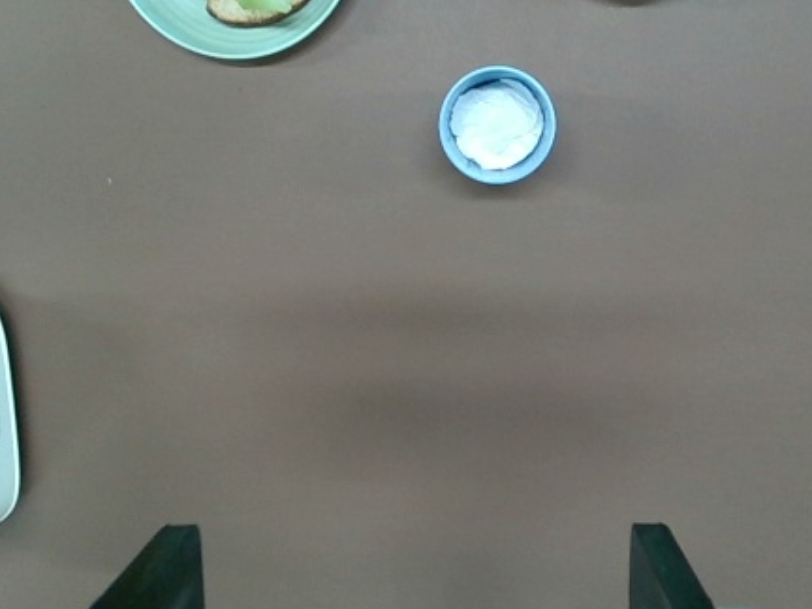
- the light-blue cup at (489, 74) depth along approach from the fingertips: 37.0 cm
- the light-blue cup at (489, 74) L-R distance from jaws: 2.7 cm to the right
